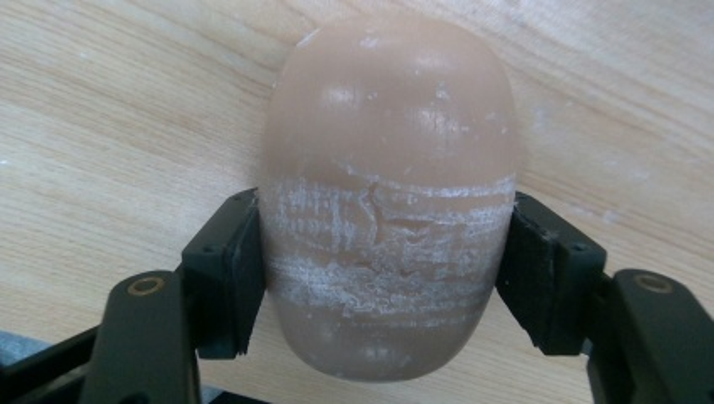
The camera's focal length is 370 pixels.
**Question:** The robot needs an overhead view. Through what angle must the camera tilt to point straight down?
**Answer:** 22°

